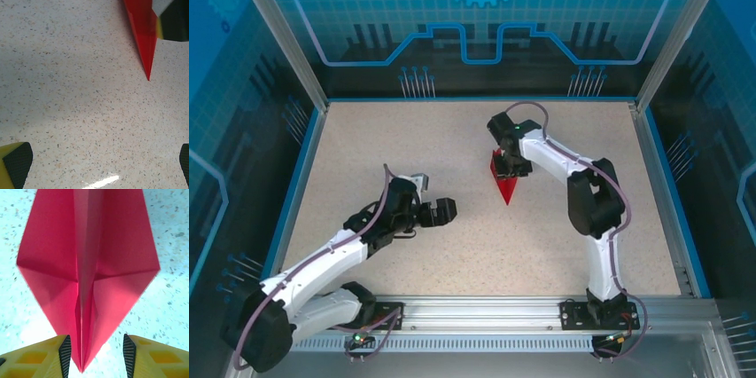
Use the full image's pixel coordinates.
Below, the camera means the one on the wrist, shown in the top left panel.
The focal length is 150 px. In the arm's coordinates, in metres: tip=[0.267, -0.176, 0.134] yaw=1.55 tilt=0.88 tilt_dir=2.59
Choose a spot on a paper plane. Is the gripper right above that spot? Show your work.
Paper plane: pixel (145, 35)
Where the gripper would land: (56, 141)
Error right in the image ~ 0.144 m
Error up in the image ~ 0.192 m
Image right, in the arm's axes = (cos(yaw), sin(yaw)) = (cos(1.55), sin(1.55)) = (0.021, 1.000)
Image up, in the arm's axes = (-sin(yaw), cos(yaw)) = (-1.000, 0.021)
Move = error right * image right + error up * image up = 0.144 * (0.021, 1.000) + 0.192 * (-1.000, 0.021) = (-0.189, 0.148) m
Goal = tip + move = (0.267, -0.176) + (-0.189, 0.148) = (0.078, -0.028) m
Distance to move = sqrt((-0.189)**2 + 0.148**2) = 0.240 m
Lined up (within 0.02 m)? 0.240 >= 0.02, so no
